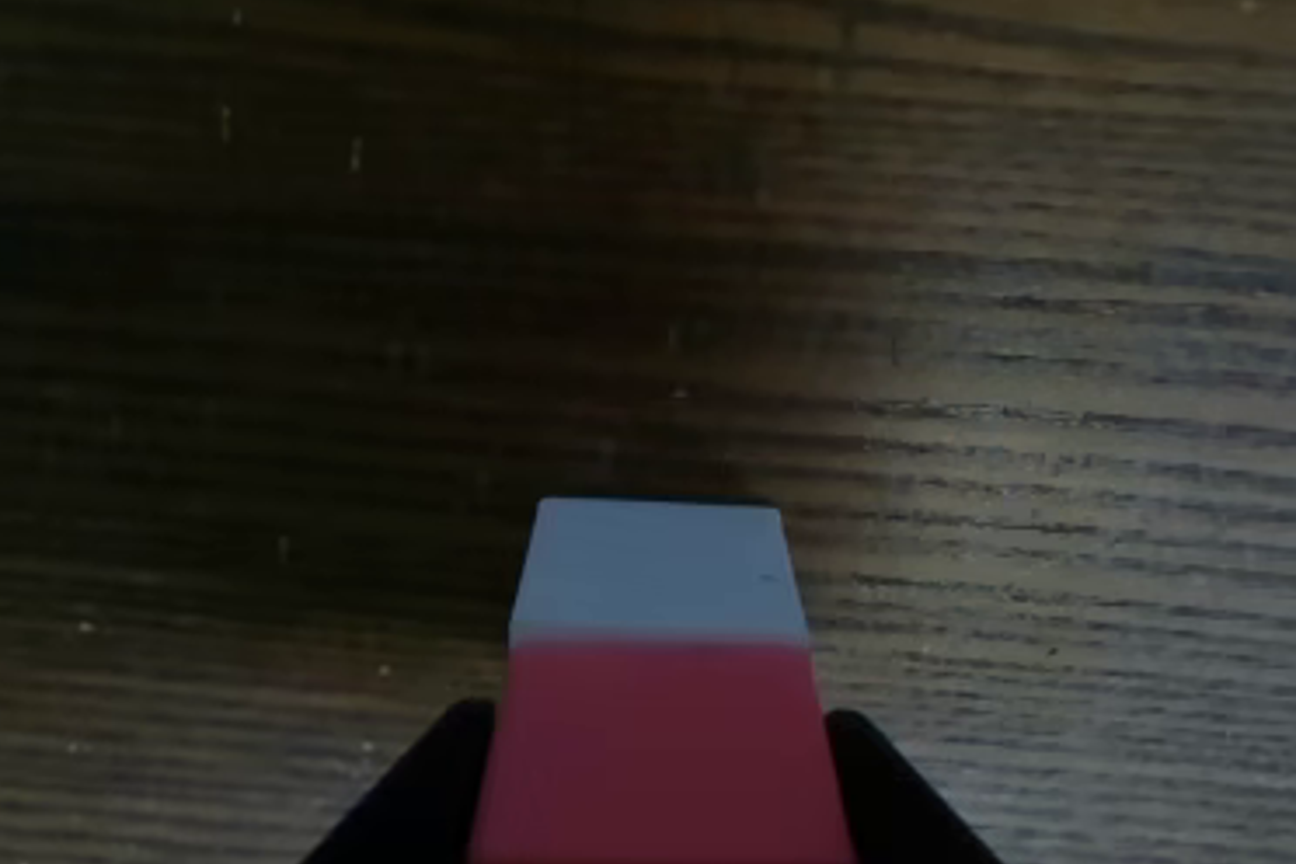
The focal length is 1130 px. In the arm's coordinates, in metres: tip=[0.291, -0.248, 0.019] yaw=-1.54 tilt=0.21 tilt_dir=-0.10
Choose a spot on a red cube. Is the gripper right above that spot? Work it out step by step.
Red cube: at (642, 816)
Spot straight below the gripper: (647, 614)
Offset right in the picture ≈ -0.001 m
Offset up in the picture ≈ 0.014 m, after correcting for the viewing angle (in raw pixels, the point is below the landing spot)
Picture right, in the arm's axes = (cos(yaw), sin(yaw)) = (cos(-1.54), sin(-1.54)) = (0.031, -1.000)
Picture up, in the arm's axes = (-sin(yaw), cos(yaw)) = (1.000, 0.031)
Move = offset right × picture right + offset up × picture up = -0.001 × (0.031, -1.000) + 0.014 × (1.000, 0.031) = (0.014, 0.001) m
New position = tip + move = (0.291, -0.248) + (0.014, 0.001) = (0.305, -0.247) m
Length of the move = √(0.014² + 0.001²) = 0.014 m
Lined up (within 0.02 m)? 0.014 < 0.02, so yes
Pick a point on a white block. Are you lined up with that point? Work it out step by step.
White block: at (653, 576)
Spot straight below the gripper: (647, 614)
Offset right in the picture ≈ 0.000 m
Offset up in the picture ≈ 0.014 m
Picture right, in the arm's axes = (cos(yaw), sin(yaw)) = (cos(-1.54), sin(-1.54)) = (0.031, -1.000)
Picture up, in the arm's axes = (-sin(yaw), cos(yaw)) = (1.000, 0.031)
Move = offset right × picture right + offset up × picture up = 0.000 × (0.031, -1.000) + 0.014 × (1.000, 0.031) = (0.014, 0.000) m
New position = tip + move = (0.291, -0.248) + (0.014, 0.000) = (0.305, -0.248) m
Length of the move = √(0.014² + 0.000²) = 0.014 m
Lined up (within 0.02 m)? 0.014 < 0.02, so yes
